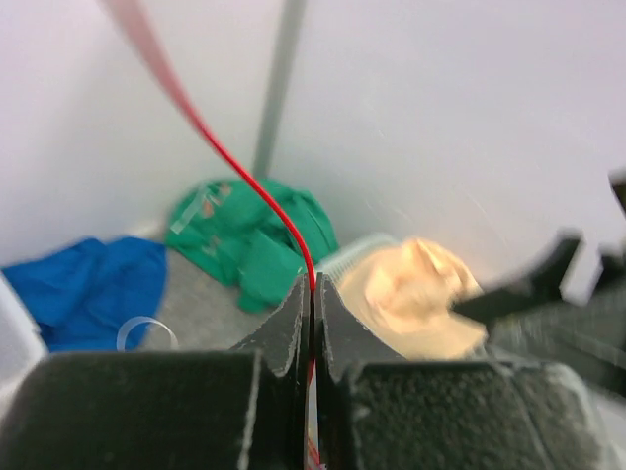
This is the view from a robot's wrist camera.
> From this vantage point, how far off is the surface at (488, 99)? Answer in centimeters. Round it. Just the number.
61
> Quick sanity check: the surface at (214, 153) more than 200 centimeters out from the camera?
No
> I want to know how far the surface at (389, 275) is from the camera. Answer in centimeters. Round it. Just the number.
68
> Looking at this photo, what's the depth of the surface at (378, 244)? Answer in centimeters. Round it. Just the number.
78
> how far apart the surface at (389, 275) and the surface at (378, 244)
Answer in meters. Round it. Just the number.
0.12
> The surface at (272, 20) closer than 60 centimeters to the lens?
No
